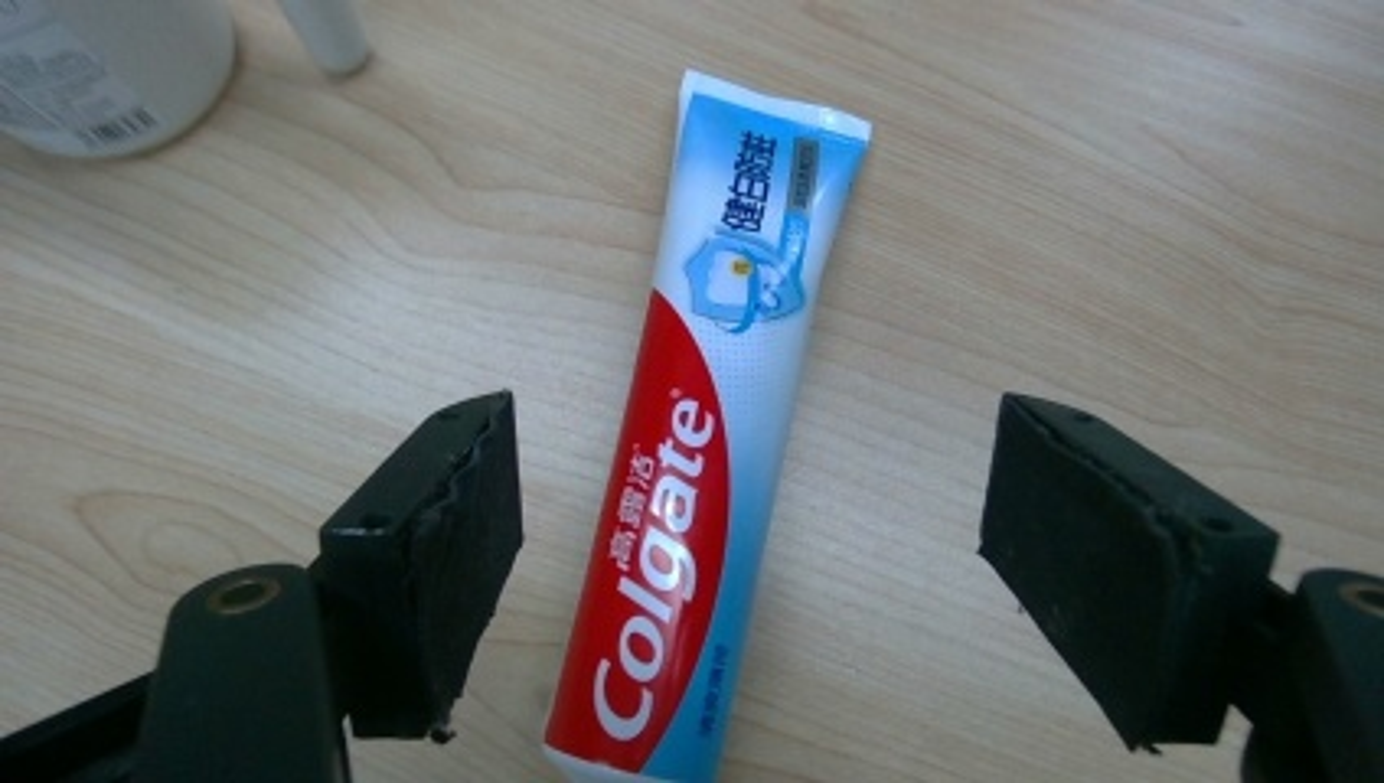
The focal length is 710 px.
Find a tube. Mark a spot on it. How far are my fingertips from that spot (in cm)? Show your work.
Where the fingertips would meet: at (746, 445), depth ≈ 11.2 cm
Tube: at (703, 474), depth ≈ 15.5 cm
Ahead = object depth − fingertip depth = 15.5 − 11.2 = 4.3 cm
Right of the fingertips ≈ -0.6 cm
Down from the fingertips ≈ 0.9 cm
Total distance = √(ahead² + right² + down²) = √(4.3² + (-0.6)² + 0.9²) = 4.4 cm
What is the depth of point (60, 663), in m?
0.164
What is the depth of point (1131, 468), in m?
0.075
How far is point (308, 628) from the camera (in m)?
0.061
